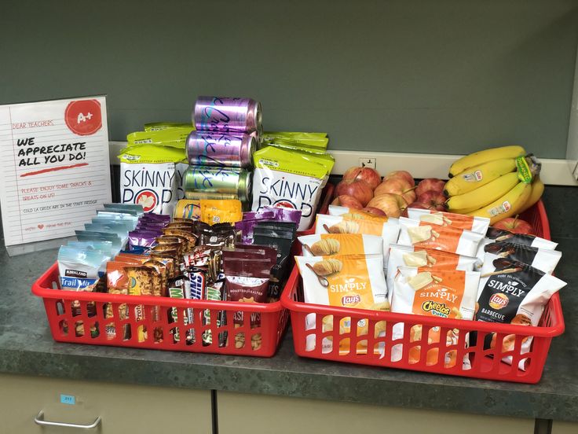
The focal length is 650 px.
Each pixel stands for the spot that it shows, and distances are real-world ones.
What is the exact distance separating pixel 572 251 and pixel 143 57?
51.8 inches

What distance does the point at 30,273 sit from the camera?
1.63 m

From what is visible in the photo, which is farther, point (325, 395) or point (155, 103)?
point (155, 103)

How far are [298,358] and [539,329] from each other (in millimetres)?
445

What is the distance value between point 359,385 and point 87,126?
3.31ft

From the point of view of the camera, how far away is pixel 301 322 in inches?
48.0

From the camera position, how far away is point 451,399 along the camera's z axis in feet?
3.87

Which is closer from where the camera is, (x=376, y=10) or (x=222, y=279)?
(x=222, y=279)

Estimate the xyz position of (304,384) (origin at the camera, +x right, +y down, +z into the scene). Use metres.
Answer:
(0.03, 0.31, 1.22)

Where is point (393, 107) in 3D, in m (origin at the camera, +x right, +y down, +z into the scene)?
(0.29, -0.31, 1.82)

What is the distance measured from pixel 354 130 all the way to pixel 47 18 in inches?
37.5

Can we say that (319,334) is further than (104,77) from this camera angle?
No

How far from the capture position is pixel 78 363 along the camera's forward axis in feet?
4.20

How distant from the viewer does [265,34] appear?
1.81 meters

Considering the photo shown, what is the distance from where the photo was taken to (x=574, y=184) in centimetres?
177

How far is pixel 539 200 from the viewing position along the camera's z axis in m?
1.76

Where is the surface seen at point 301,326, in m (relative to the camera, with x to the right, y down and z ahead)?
(0.02, 0.21, 1.22)

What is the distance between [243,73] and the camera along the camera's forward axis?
1864 millimetres

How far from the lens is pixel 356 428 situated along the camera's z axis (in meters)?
1.26

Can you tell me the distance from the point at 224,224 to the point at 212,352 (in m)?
0.33

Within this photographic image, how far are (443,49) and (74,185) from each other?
105 cm
